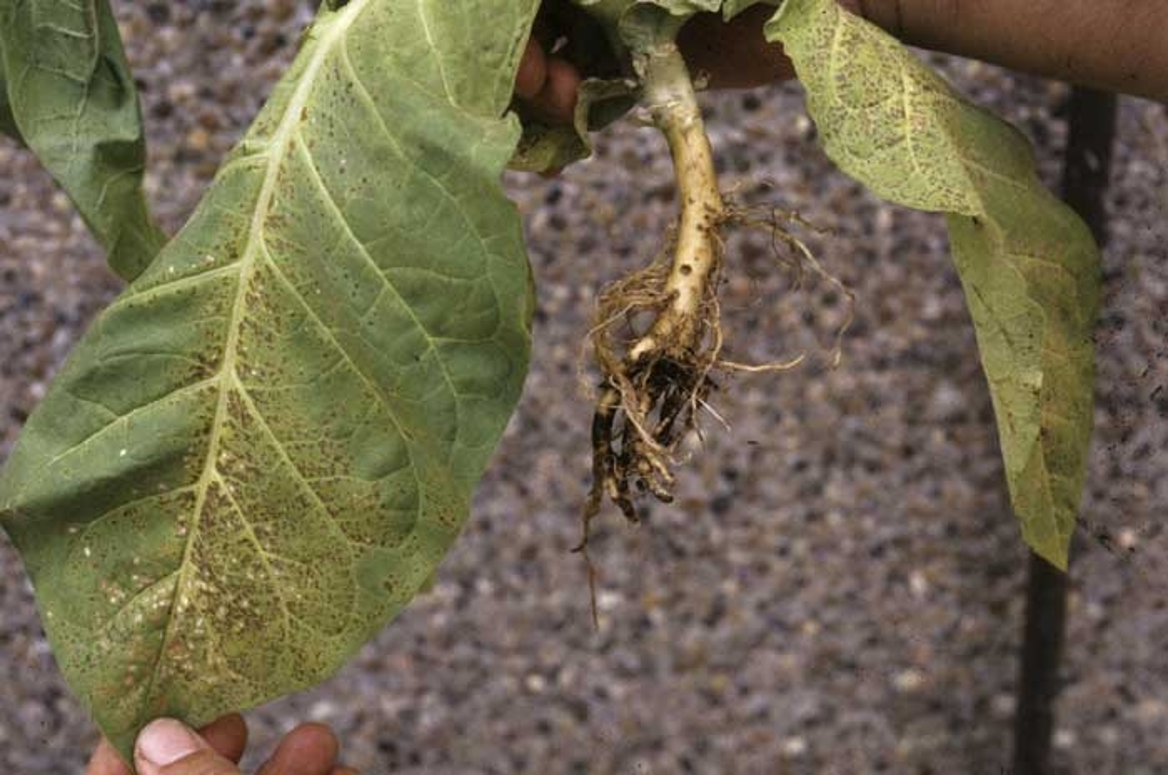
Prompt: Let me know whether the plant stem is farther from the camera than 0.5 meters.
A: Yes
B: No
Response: A

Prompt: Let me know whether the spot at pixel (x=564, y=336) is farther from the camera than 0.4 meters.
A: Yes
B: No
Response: A

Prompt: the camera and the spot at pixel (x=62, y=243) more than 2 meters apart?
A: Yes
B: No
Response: B

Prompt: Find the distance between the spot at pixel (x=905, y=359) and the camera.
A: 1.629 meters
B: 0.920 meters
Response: B

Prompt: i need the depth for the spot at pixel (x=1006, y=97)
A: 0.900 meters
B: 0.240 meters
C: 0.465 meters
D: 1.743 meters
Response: A

